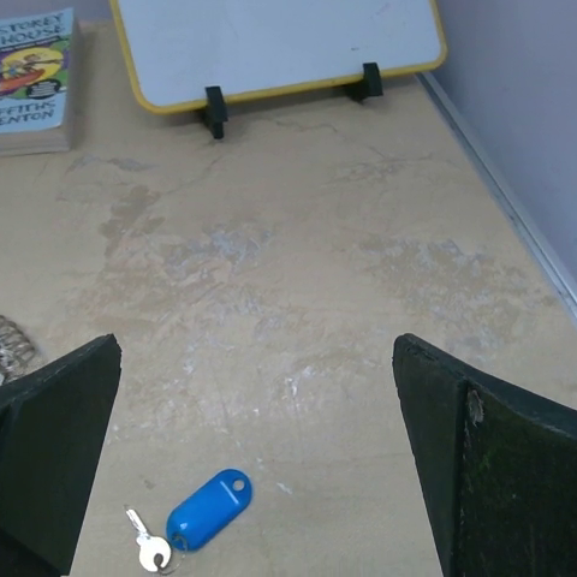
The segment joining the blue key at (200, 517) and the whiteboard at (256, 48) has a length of 0.370 metres.
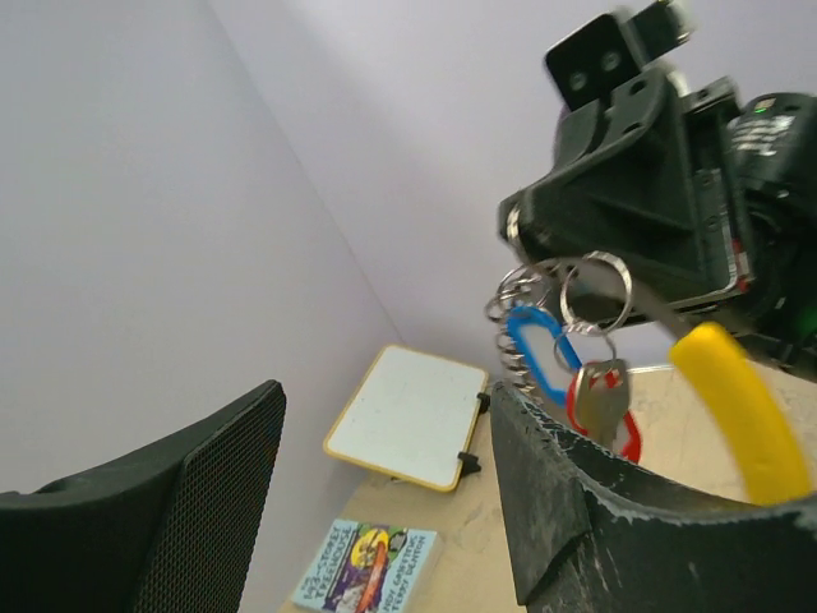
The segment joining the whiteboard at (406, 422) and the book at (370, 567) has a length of 0.227 metres.
